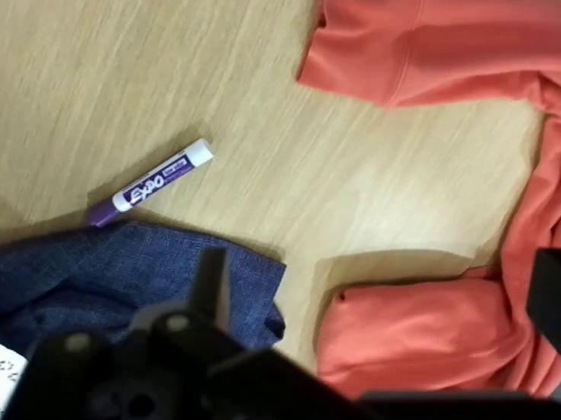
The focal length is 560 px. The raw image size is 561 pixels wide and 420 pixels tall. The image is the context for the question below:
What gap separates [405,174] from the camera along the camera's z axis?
51.9 centimetres

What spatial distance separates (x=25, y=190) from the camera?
0.447 m

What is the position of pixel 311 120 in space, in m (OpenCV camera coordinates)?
(0.026, -0.075, 0.469)

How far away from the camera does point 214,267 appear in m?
0.141

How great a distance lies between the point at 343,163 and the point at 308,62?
10.7cm

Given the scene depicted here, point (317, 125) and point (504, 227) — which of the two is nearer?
point (317, 125)

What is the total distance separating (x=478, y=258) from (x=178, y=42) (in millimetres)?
384

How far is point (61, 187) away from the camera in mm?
451

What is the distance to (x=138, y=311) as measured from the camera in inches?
20.75

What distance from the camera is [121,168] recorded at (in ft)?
1.490

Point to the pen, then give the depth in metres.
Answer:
[149,184], 0.445 metres

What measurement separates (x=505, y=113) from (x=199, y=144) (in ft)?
0.903

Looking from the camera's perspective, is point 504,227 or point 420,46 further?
point 504,227

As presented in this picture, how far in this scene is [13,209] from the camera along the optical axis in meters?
0.453

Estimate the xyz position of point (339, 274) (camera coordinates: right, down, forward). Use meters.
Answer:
(0.059, 0.065, 0.570)

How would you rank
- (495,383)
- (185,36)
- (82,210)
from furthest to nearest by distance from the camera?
(495,383), (82,210), (185,36)

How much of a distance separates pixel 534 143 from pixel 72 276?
43.9cm

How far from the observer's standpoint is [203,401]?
101 millimetres
